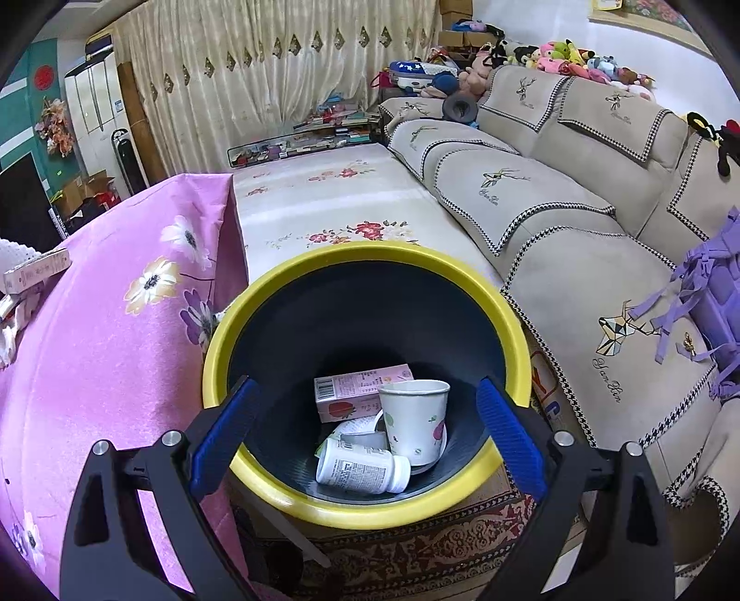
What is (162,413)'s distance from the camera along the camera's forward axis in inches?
4.46

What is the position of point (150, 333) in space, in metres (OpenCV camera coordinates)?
(-0.145, 0.020, 0.148)

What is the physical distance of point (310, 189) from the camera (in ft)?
4.854

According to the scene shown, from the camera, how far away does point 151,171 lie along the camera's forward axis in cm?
179.9

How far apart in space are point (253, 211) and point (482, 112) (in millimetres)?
1535

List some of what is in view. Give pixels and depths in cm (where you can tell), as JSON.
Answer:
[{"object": "pink carton", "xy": [352, 391], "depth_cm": 32.0}, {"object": "purple bag", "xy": [712, 296]}, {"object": "beige sofa", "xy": [578, 231], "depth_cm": 60.8}, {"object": "paper cup", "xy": [416, 421], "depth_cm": 25.4}, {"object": "yellow-rimmed bin", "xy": [259, 296], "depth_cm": 22.9}, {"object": "white bottle", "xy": [366, 472], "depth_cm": 21.7}]

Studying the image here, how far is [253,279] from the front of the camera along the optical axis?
3.153 ft

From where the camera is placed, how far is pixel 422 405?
0.254m

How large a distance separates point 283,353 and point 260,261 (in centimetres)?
87.7

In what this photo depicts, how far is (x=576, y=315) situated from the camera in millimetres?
506

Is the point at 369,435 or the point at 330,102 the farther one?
the point at 330,102

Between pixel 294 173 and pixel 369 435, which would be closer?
pixel 369 435

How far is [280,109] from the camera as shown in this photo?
6.793 feet

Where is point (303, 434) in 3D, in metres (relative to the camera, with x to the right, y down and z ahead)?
(-0.075, 0.154, 0.301)

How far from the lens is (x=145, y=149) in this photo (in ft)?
5.524

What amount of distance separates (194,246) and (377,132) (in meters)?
2.245

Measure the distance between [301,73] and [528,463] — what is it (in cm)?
278.4
